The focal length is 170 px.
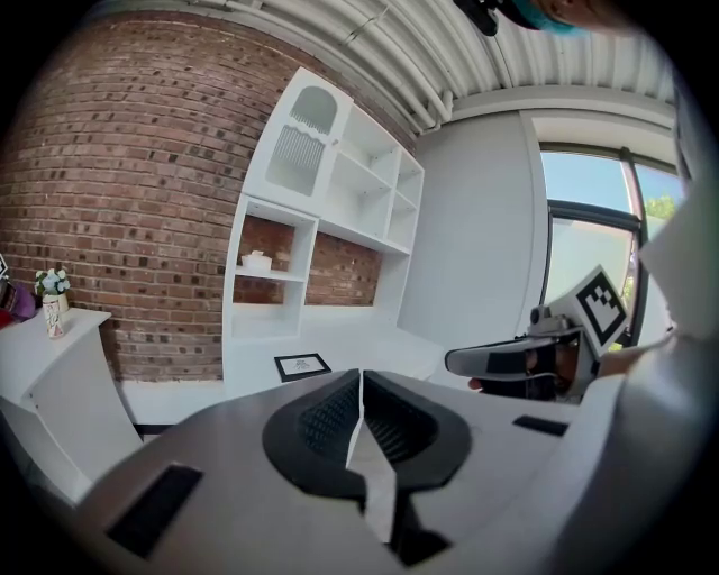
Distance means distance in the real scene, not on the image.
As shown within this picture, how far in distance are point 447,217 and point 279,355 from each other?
151.8cm

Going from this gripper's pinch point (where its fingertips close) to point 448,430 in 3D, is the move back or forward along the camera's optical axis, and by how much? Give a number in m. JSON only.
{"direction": "back", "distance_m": 0.066}

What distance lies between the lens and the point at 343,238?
3.367 feet

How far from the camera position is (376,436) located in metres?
0.085

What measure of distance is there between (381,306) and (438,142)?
1.759 m

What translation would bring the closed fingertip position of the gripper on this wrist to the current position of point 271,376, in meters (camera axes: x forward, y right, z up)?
(0.294, -0.248, -0.193)

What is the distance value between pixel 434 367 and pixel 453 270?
77.6cm

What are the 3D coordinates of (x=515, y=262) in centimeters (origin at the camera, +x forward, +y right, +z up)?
(93.0, 108.6, 17.3)

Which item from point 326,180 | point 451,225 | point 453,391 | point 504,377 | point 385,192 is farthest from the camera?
point 451,225

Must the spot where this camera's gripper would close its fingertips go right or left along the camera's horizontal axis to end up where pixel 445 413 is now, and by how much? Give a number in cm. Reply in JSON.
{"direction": "right", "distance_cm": 2.6}

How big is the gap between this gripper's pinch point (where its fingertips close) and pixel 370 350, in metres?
0.643

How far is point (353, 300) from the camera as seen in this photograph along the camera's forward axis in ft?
4.250

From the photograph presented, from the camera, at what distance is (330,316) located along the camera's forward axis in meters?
1.066

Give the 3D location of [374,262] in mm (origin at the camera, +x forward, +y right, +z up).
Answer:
(1374, 129, 203)

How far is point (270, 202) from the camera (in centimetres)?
51.1

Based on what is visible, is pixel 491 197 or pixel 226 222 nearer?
pixel 226 222

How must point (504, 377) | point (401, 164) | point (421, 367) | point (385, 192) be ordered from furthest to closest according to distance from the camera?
point (401, 164), point (385, 192), point (421, 367), point (504, 377)

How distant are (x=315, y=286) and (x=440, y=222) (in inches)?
45.59

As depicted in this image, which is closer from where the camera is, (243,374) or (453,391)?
(453,391)

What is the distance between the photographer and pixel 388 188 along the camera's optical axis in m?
0.892

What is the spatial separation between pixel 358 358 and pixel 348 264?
0.725 m

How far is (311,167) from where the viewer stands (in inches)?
22.22

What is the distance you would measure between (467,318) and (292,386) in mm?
1371

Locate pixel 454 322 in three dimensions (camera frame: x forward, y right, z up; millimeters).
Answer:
(1202, 741, -279)

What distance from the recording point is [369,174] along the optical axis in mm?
784

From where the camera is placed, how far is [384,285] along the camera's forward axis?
1.255 meters
